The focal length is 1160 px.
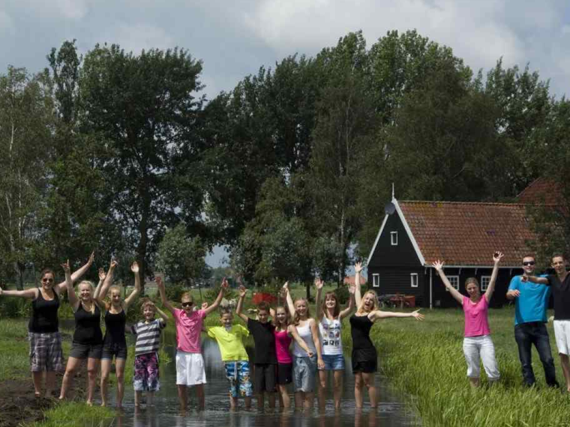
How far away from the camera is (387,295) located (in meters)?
62.6

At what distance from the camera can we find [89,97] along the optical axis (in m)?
75.7

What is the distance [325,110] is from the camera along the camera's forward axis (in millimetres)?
79629

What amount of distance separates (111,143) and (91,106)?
12.3 feet

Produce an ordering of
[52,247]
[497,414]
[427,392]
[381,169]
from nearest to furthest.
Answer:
[497,414]
[427,392]
[52,247]
[381,169]

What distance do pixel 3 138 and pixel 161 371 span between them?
36.6 meters

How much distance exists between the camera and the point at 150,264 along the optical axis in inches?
3124

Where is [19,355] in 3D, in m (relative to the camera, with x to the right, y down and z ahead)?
(-5.66, 3.03, 24.65)

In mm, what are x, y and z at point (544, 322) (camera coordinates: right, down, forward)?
(3721, 1560, 16626)

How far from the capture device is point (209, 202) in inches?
3138

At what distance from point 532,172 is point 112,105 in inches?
1102

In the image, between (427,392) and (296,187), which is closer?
(427,392)

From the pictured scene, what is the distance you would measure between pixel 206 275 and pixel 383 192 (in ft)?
51.2

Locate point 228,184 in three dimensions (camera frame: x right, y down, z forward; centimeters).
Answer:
(-379, -197, 7774)

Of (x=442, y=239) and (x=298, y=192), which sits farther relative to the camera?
(x=298, y=192)

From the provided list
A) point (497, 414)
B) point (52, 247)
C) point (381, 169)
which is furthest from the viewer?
point (381, 169)

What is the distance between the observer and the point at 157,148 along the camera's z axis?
254 ft

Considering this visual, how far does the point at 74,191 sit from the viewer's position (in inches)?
2419

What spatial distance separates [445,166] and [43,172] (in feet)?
77.4

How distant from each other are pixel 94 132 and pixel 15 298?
89.0ft

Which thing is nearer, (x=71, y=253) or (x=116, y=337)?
(x=116, y=337)

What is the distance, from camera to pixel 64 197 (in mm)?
59434
